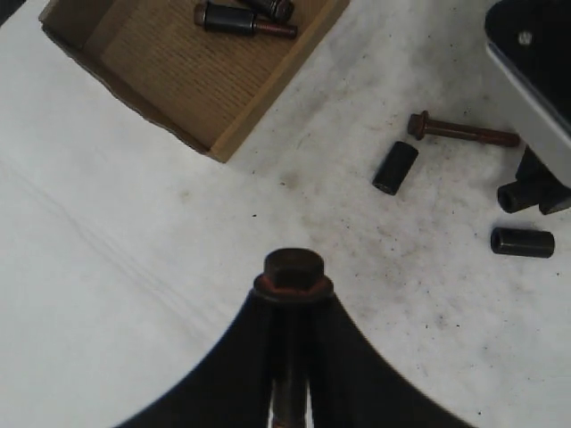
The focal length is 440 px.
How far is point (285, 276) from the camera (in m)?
0.104
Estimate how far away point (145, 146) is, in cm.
32.1
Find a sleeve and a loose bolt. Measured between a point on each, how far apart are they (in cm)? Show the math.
Sleeve: at (395, 167), depth ≈ 29.4 cm
Loose bolt: at (463, 133), depth ≈ 29.9 cm
Gap in the image plane ≈ 5.2 cm
Depth gap = 29.9 - 29.4 = 0.5 cm
Distance = sqrt(gap in the image plane^2 + depth gap^2) = sqrt(5.2^2 + 0.5^2) = 5.2 cm
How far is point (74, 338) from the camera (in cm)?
31.1
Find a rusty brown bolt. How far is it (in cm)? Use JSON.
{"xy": [292, 276], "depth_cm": 10.4}
